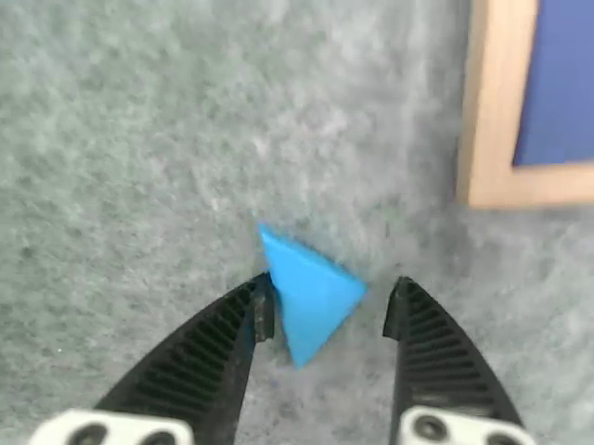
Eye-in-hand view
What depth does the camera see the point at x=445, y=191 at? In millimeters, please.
~119 millimeters.
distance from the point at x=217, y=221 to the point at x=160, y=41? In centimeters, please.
~4.6 centimeters.
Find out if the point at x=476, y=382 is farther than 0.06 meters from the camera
Yes.
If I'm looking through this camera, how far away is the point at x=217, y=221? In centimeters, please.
~11.5 centimeters.
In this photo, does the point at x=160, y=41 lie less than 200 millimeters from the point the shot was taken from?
Yes.
